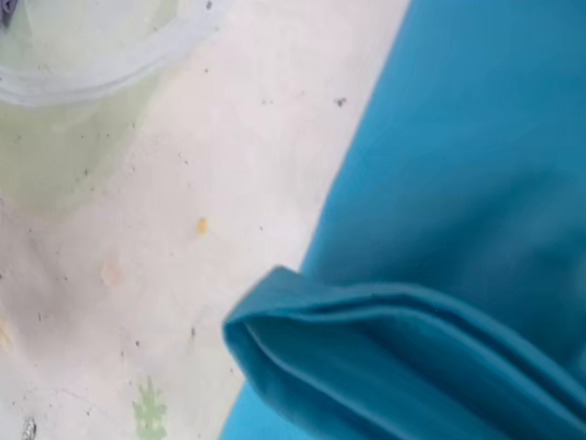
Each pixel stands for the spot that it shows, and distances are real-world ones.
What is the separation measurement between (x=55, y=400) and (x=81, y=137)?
126 millimetres

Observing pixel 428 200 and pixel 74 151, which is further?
pixel 74 151

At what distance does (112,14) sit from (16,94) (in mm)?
95

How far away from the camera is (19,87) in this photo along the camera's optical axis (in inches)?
10.87

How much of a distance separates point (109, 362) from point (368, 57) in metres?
0.166

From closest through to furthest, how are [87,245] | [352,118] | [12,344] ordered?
[352,118] → [87,245] → [12,344]

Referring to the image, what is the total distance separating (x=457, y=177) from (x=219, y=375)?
10.9 centimetres

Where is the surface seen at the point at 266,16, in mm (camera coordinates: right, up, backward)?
(-10, 65, -172)

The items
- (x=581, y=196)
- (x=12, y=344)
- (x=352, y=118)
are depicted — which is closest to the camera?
(x=581, y=196)

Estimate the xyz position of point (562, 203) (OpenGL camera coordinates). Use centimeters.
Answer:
(5.7, 0.3, -10.9)

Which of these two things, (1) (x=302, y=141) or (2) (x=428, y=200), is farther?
(1) (x=302, y=141)

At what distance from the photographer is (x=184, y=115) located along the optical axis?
195 mm

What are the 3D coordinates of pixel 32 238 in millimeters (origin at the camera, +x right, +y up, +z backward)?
(-144, -10, -262)

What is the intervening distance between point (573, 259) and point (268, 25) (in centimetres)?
11.7

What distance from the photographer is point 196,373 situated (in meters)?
0.186

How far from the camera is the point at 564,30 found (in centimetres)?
11.2

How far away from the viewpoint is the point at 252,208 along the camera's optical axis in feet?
0.566

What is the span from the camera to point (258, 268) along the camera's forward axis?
0.170 m

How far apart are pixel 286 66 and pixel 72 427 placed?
0.191m

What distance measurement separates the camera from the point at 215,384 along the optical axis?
0.591 feet

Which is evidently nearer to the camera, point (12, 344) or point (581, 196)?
point (581, 196)

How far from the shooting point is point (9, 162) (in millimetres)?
280

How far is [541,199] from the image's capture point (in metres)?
0.111
